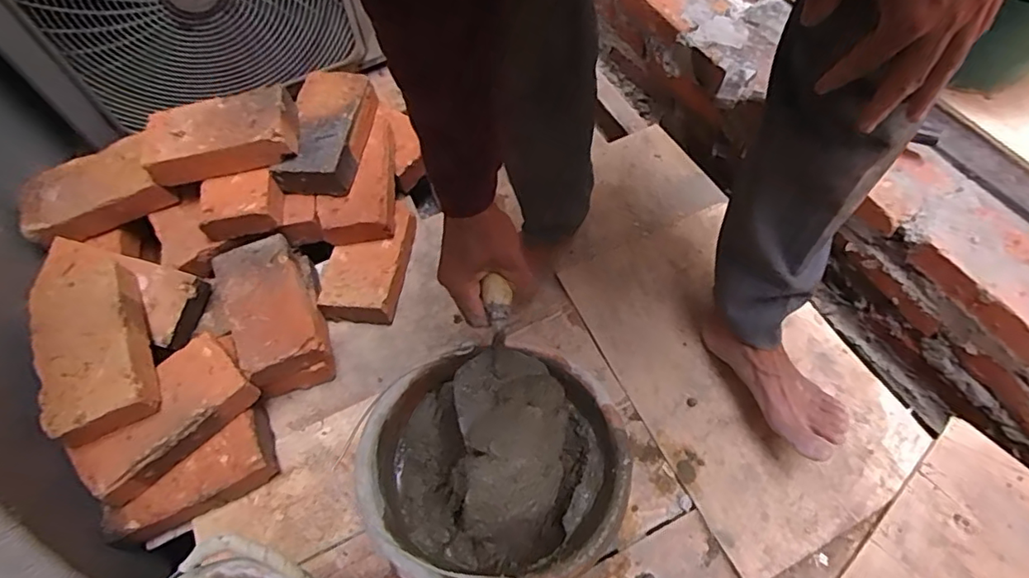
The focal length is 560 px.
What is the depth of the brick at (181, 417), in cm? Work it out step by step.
Edges: (83, 483), (234, 363)
Physical size ≈ 22.6 cm
Apparent size = √((234 - 83)² + (483 - 363)²) = 193 px
Distance from the camera = focal length × physical size / apparent size = 560 × 22.6 / 193 = 65.6 cm
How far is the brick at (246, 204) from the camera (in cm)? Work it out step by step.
Edges: (199, 204), (283, 204)
Physical size ≈ 11.3 cm
Apparent size = 283 - 199 = 84 px
Distance from the camera = focal length × physical size / apparent size = 560 × 11.3 / 84 = 75.3 cm
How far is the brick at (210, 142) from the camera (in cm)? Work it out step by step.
Edges: (141, 154), (298, 119)
Physical size ≈ 21.3 cm
Apparent size = √((298 - 141)² + (154 - 119)²) = 161 px
Distance from the camera = focal length × physical size / apparent size = 560 × 21.3 / 161 = 74.1 cm
